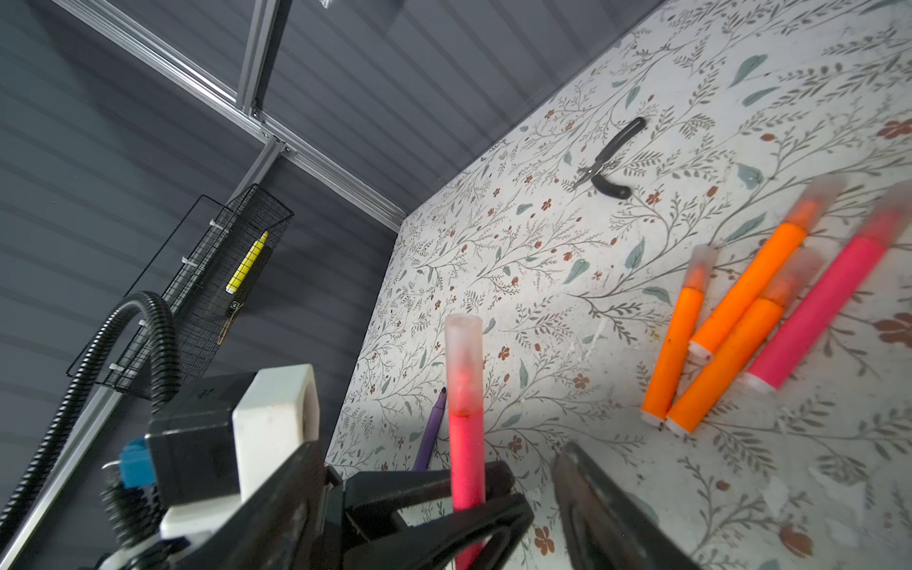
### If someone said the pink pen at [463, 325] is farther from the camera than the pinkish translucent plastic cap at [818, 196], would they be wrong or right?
wrong

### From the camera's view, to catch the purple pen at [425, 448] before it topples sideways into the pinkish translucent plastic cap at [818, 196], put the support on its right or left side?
right

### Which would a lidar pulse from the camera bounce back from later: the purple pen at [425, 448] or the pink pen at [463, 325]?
the purple pen

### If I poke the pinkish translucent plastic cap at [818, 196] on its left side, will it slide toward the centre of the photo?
no

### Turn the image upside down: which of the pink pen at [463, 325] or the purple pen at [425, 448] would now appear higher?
the purple pen

